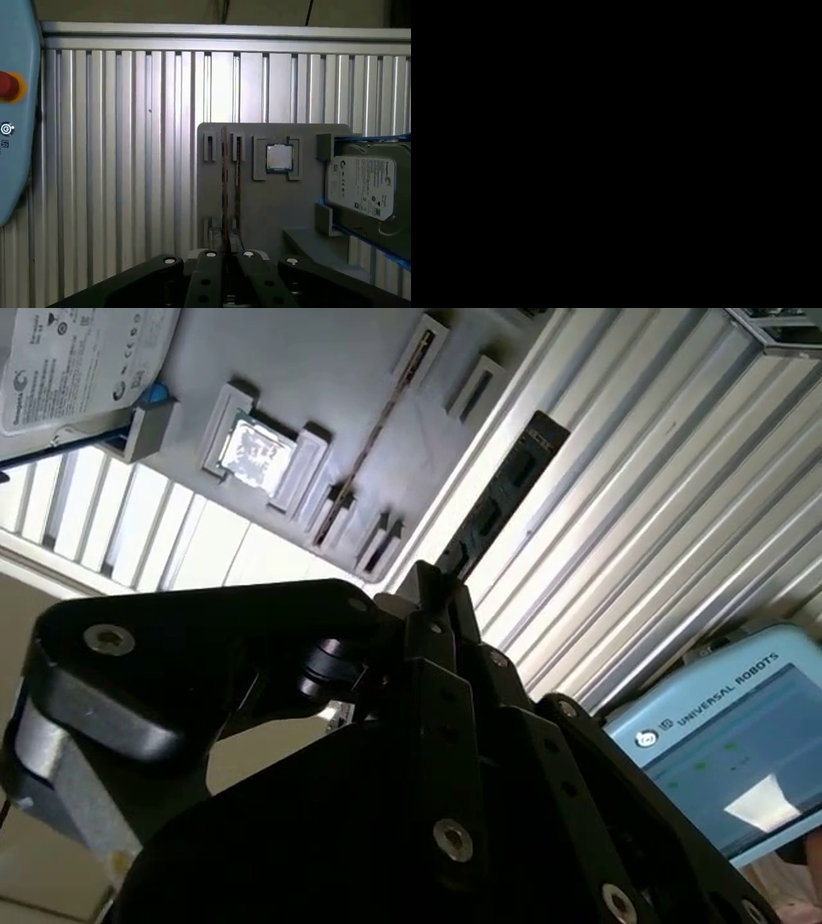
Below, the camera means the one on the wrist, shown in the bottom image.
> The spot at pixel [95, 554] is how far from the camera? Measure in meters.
around 0.349 m
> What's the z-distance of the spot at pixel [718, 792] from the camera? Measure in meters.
around 0.410 m
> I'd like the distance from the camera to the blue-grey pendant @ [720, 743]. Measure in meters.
around 0.380 m
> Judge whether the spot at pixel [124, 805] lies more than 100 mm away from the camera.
nope
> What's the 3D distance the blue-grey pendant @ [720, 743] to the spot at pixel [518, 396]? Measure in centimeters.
around 29.5 cm
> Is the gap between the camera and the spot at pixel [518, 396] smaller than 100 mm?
nope
